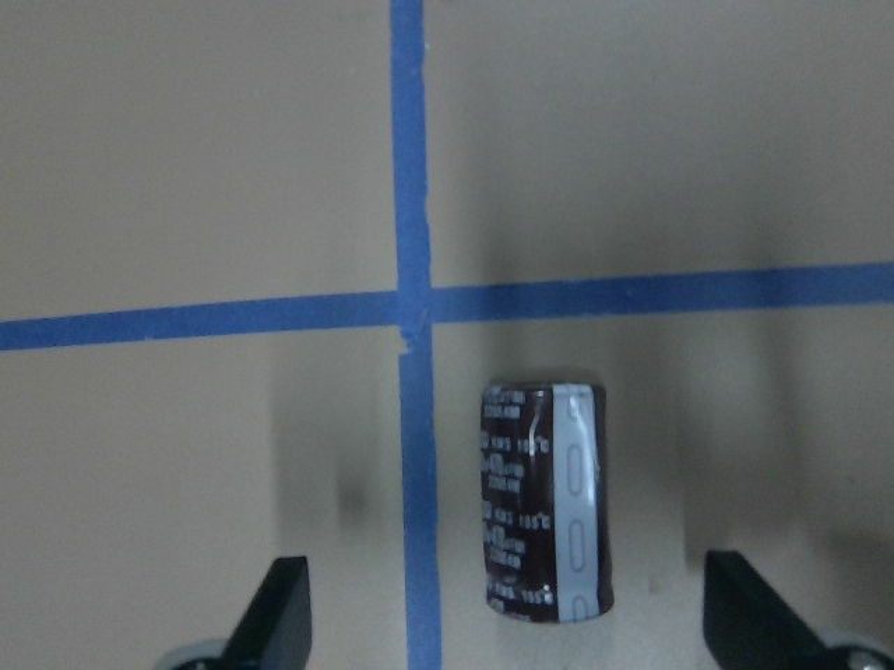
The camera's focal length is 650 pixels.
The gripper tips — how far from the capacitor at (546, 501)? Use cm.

3.2 centimeters.

